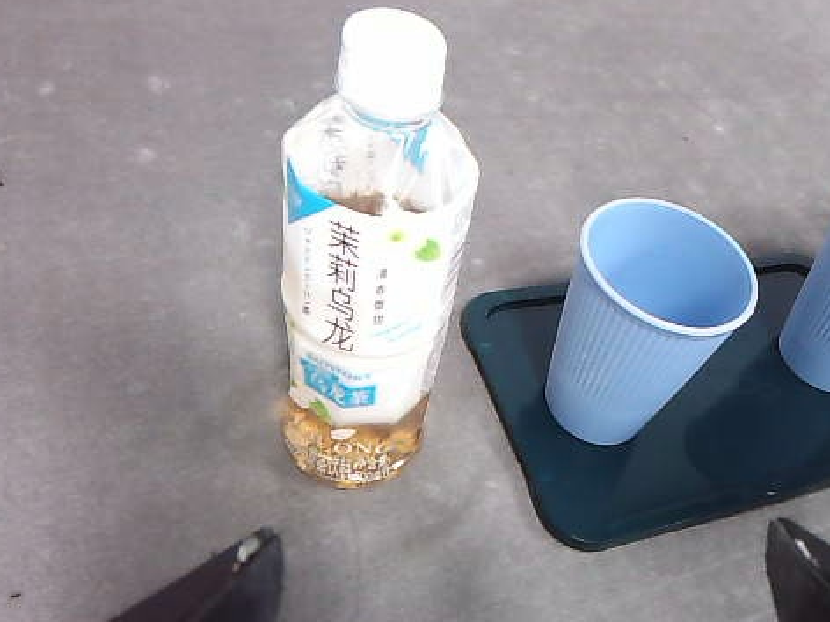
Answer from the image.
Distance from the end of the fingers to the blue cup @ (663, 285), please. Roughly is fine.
Approximately 29 cm
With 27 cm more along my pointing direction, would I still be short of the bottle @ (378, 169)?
No
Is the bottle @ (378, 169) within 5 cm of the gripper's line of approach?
No
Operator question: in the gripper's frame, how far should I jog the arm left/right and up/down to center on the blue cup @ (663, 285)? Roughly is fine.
Right by 7 cm, down by 4 cm
